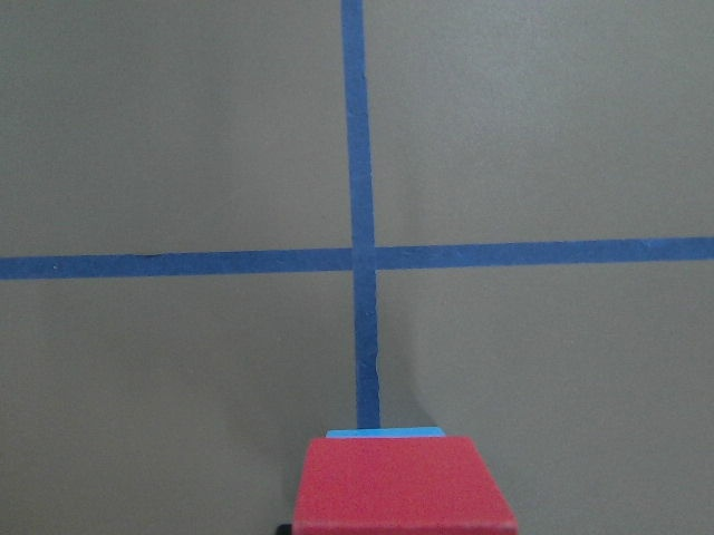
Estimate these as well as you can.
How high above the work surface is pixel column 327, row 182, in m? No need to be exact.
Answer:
around 0.00 m
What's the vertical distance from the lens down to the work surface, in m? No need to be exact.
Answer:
around 0.23 m
